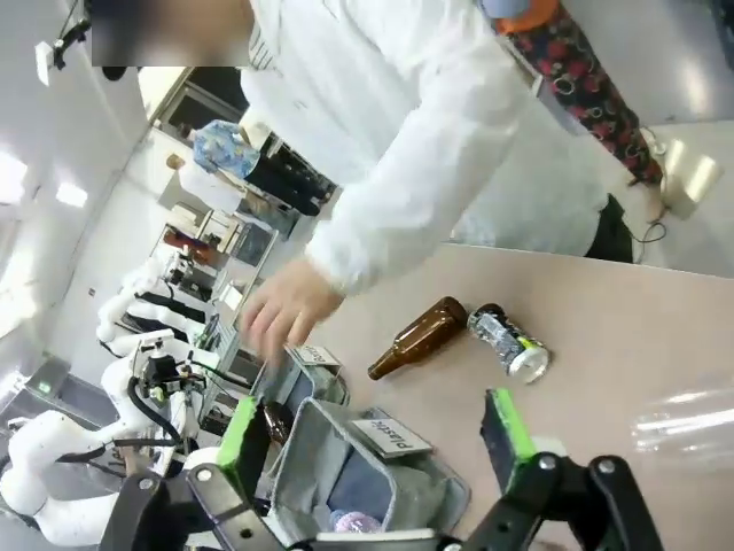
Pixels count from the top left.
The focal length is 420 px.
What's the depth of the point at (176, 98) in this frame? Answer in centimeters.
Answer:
About 489.0 cm.
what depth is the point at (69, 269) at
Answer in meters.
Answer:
About 4.414 m.
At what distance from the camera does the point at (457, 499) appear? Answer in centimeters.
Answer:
About 44.3 cm.
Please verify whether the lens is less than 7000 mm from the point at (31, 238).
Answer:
Yes.
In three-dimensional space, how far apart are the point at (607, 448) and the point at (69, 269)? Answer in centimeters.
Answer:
About 581.3 cm.
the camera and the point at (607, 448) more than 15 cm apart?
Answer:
Yes.
